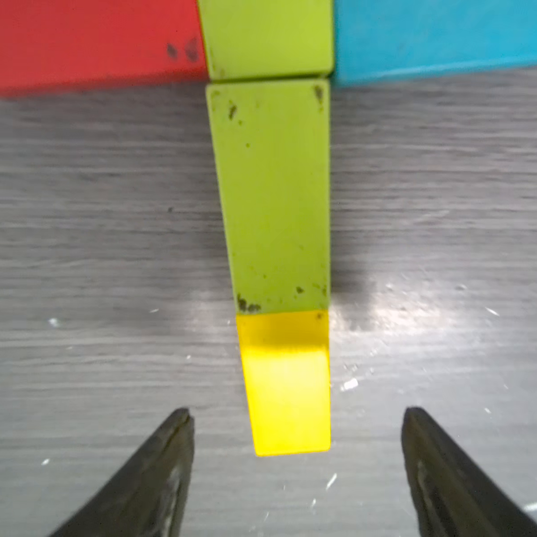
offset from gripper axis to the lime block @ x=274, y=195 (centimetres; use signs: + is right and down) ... -0.5, -6.5
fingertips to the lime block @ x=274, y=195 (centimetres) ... 6.8
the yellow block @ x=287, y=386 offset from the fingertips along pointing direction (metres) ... 0.011
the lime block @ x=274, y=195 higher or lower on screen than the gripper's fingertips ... higher
